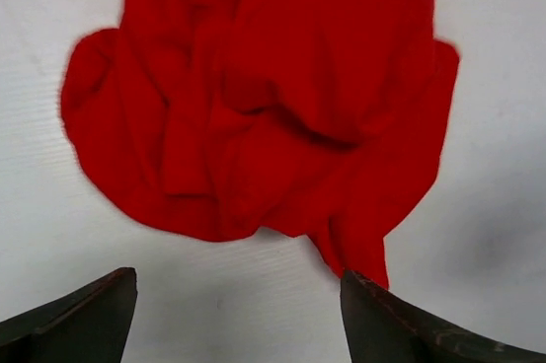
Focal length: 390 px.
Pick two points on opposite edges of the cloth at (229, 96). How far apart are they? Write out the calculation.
True size ≈ 25.0 cm
Edge pixels: (70, 58), (440, 148)
Apparent size = √((440 − 70)² + (148 − 58)²) = 381 px
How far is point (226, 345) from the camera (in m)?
0.29
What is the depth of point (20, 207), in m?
0.25
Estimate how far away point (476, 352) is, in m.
0.07
